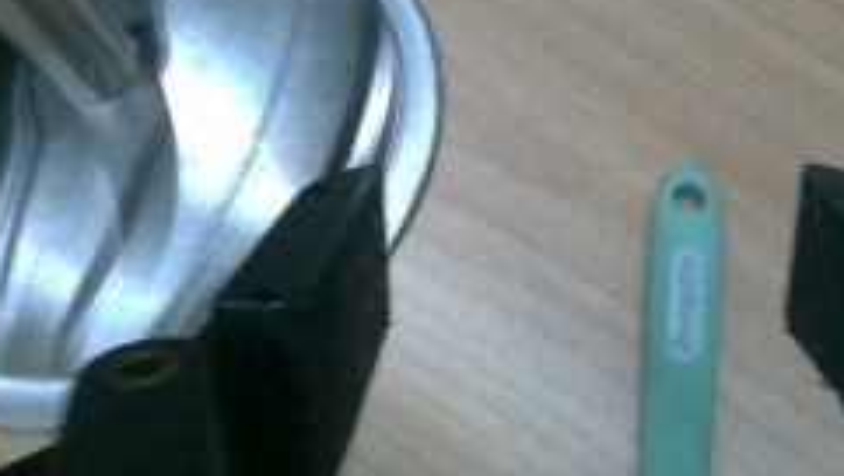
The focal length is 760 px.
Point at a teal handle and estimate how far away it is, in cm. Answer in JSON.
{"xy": [684, 264], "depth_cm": 16.2}
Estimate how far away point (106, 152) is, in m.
0.177
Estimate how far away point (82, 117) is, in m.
0.175
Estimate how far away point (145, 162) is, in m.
0.176
